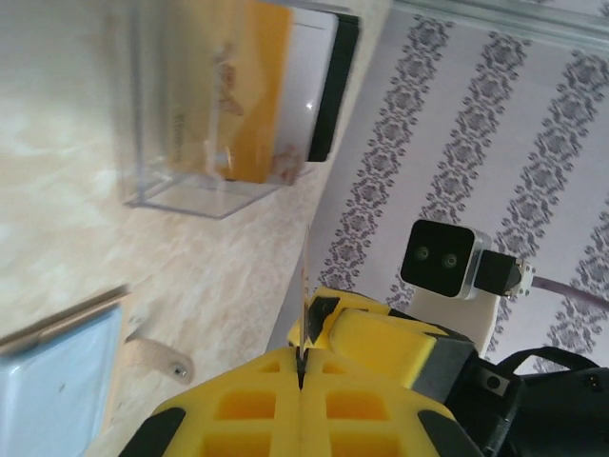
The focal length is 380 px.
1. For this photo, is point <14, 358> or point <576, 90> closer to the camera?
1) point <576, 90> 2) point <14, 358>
2)
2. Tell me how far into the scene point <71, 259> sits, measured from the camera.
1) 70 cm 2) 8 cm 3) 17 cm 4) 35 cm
3)
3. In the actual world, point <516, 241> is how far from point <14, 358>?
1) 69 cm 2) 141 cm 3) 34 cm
1)
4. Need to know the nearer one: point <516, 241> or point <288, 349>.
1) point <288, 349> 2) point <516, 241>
1)
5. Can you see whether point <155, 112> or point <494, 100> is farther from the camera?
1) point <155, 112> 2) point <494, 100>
2)
